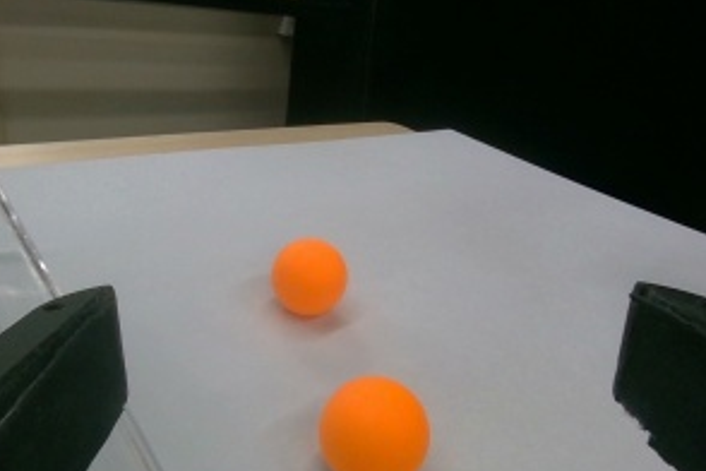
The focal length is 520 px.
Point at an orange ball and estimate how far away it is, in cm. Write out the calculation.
Location: (375, 424)
Edges: (320, 433), (428, 433)
Size in pixels = 428 - 320 = 108 px
True size: about 3.8 cm
Distance = focal length * true size / size in pixels = 520 * 3.8 / 108 = 18.3 cm
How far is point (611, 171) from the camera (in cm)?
88.9
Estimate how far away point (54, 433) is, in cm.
6.4
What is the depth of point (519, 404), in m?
0.249
